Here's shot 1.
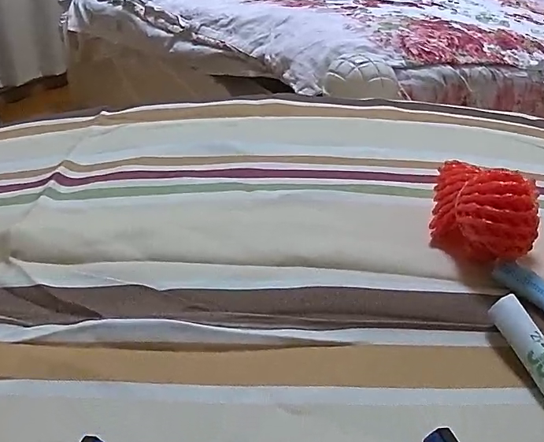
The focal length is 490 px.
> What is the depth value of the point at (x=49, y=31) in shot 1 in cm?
Roughly 236.7 cm
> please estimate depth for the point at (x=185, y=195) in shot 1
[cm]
Roughly 30.1 cm
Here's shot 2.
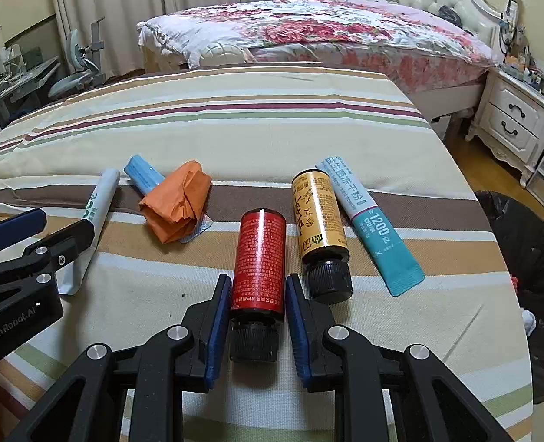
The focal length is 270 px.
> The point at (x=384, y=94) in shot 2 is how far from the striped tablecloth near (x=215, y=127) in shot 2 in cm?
Roughly 19.7 cm
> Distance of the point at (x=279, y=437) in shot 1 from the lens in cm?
Roughly 16.5 cm
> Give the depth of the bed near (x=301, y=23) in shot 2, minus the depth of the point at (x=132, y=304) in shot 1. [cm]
37.8 cm
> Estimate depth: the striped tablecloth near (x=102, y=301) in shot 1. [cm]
Roughly 22.3 cm
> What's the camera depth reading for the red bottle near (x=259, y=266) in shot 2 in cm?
Roughly 11.2 cm
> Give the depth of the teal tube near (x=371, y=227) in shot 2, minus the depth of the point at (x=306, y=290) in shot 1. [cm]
-9.2 cm
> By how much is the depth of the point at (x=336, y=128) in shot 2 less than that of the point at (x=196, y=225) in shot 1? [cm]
5.9 cm
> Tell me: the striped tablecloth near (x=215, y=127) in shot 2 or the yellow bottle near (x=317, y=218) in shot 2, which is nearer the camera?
The yellow bottle
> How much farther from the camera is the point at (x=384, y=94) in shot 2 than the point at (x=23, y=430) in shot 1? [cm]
10.6 cm
